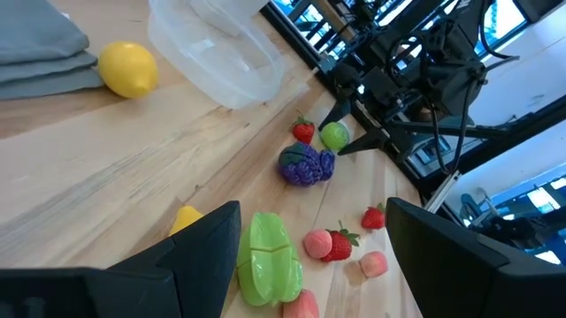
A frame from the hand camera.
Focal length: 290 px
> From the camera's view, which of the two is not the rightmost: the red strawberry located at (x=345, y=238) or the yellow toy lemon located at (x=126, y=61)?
the yellow toy lemon
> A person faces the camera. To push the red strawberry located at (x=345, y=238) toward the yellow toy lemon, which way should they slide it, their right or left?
right
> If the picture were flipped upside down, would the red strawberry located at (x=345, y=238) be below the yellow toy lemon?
no
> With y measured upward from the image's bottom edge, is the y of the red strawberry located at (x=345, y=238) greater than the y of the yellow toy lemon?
no
